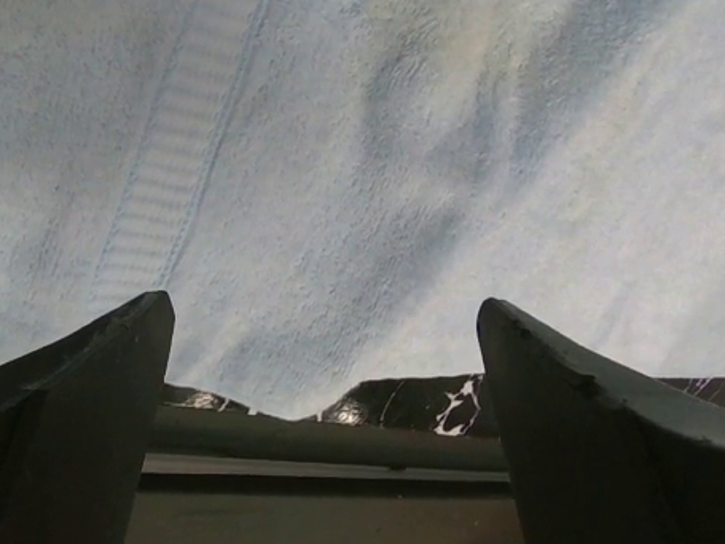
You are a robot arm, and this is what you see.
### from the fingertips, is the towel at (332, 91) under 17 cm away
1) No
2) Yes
2)

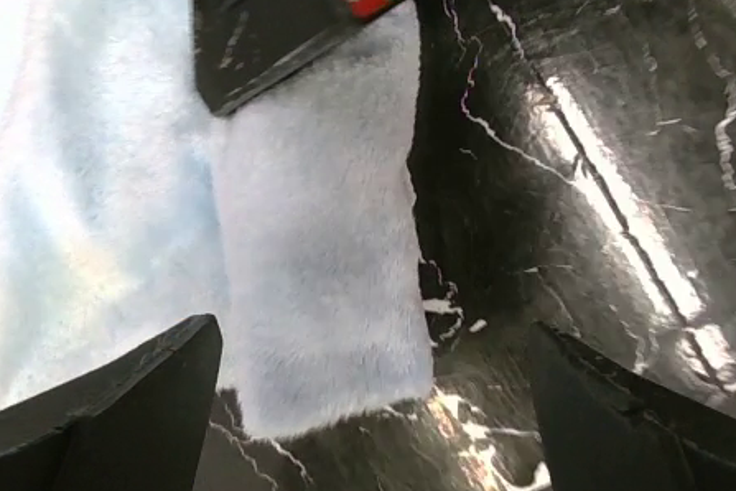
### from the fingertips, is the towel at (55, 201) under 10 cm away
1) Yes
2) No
2)

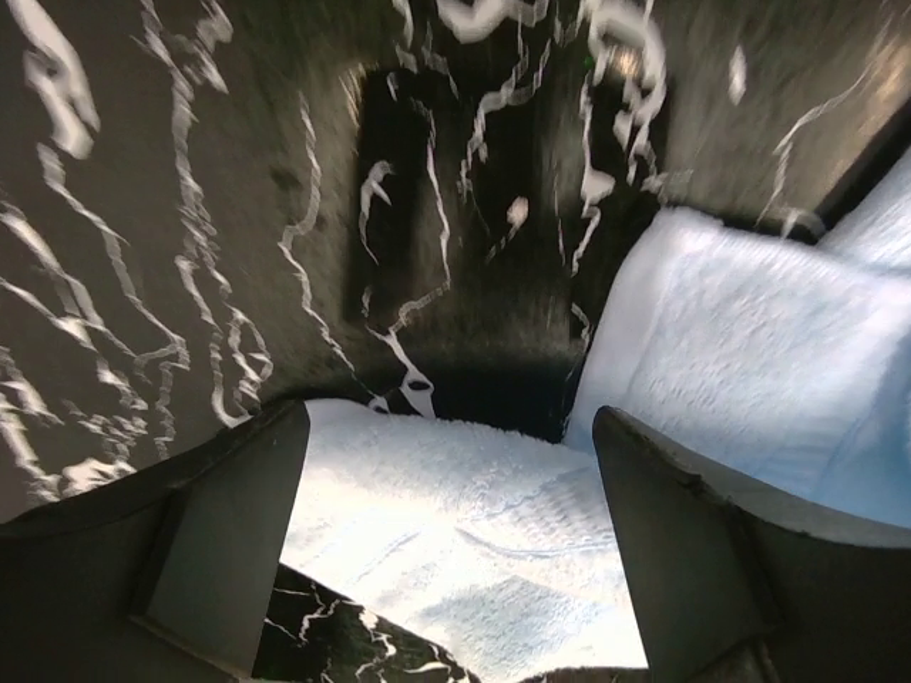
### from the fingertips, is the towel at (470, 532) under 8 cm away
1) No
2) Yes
2)

